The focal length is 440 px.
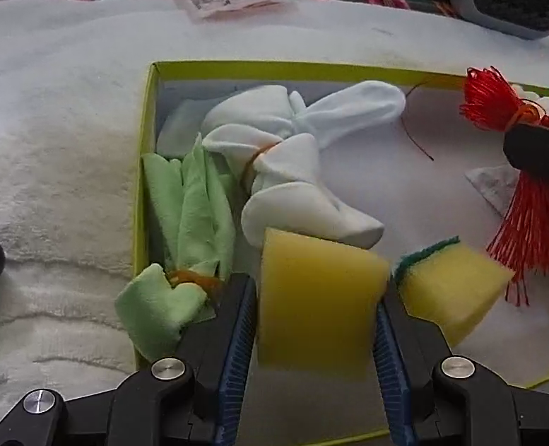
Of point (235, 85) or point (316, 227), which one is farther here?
point (235, 85)

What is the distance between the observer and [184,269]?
0.417 feet

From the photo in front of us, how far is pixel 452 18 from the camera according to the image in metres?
0.328

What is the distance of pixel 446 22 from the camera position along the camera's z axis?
12.63 inches

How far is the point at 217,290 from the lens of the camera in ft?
0.411

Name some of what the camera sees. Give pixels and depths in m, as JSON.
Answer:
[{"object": "towel", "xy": [27, 89], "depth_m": 0.196}, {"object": "yellow sponge", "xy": [314, 301], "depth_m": 0.106}, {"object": "red tassel knot", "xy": [543, 216], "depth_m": 0.149}, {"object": "green cloth", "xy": [190, 202], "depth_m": 0.136}]

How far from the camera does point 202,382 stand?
78 millimetres

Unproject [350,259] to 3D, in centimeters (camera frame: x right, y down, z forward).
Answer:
(1.9, 1.0, 11.0)

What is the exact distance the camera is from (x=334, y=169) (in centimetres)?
19.4

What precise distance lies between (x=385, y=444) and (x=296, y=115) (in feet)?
0.419

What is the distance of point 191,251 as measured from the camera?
131mm

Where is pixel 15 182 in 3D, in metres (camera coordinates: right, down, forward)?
(-0.112, -0.015, 0.164)

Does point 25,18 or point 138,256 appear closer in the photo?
point 138,256

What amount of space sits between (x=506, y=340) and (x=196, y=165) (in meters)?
0.140

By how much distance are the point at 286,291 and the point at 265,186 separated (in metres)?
0.043

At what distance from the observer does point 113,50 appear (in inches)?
8.69

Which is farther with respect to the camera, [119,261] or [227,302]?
[119,261]

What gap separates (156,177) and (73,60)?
0.416ft
